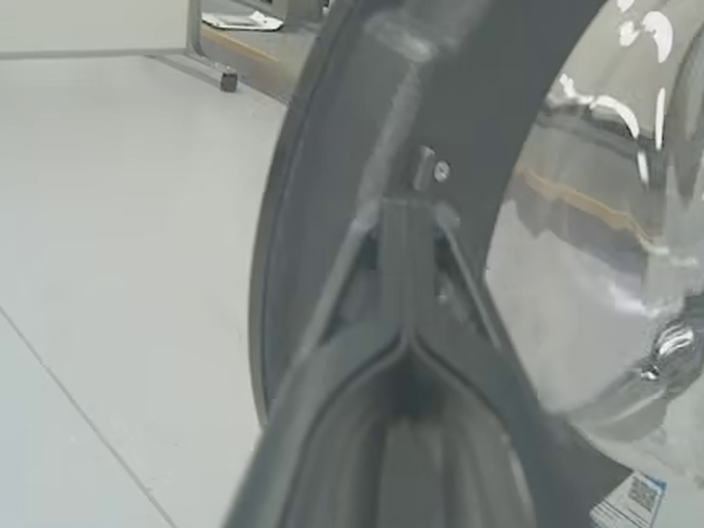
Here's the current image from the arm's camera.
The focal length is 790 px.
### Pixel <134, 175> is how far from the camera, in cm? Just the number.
156.1

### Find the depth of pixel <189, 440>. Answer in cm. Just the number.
93.7

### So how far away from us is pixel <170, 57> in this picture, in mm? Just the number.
2205

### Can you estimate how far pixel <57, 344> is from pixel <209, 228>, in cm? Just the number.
39.3

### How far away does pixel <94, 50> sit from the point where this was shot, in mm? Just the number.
1989

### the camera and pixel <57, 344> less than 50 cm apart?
nope

